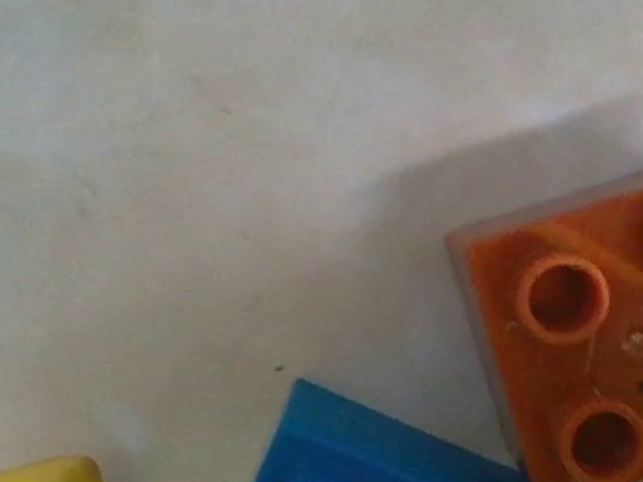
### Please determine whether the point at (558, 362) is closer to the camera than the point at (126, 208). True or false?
True

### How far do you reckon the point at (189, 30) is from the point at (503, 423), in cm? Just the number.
6.5

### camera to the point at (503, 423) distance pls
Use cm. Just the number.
9.2

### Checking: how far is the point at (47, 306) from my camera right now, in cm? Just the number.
10.0

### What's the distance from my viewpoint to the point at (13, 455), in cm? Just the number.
10.2

